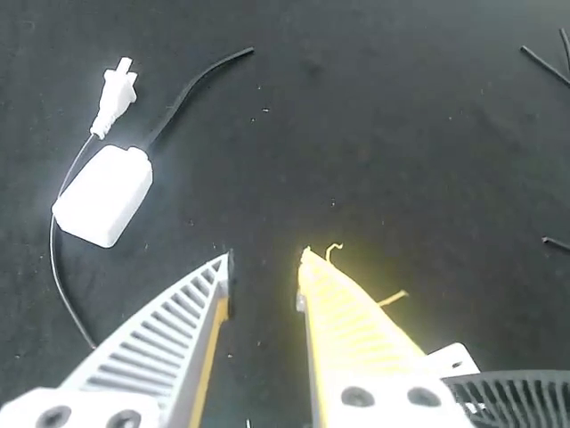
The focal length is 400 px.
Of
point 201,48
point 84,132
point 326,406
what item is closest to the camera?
point 326,406

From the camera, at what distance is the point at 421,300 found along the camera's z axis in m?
0.231

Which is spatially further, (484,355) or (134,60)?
(134,60)

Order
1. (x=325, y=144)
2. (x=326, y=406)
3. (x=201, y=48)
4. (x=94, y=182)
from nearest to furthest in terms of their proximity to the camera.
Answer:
(x=326, y=406)
(x=94, y=182)
(x=325, y=144)
(x=201, y=48)

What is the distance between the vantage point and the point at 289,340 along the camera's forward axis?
0.680 ft

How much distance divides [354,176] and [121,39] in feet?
0.668

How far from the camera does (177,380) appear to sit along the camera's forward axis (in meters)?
0.083

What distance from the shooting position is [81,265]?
0.210 m

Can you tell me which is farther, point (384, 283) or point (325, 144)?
point (325, 144)

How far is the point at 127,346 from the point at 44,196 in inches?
6.66

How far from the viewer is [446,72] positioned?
35.5 centimetres

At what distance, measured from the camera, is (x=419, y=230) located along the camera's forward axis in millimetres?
258

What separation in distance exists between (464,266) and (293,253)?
0.106 metres

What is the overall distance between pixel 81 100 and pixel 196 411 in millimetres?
239

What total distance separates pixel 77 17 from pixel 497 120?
343mm

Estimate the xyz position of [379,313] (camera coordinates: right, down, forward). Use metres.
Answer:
(0.027, 0.026, 0.103)

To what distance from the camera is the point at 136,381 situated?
8.2cm

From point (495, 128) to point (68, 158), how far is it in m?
0.312

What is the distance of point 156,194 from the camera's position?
9.47 inches

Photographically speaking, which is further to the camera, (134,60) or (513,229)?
(134,60)

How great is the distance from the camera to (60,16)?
31.2 centimetres

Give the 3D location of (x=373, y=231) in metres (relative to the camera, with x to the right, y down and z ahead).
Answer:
(0.061, 0.014, 0.252)

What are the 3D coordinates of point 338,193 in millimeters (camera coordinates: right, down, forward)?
(42, -10, 264)
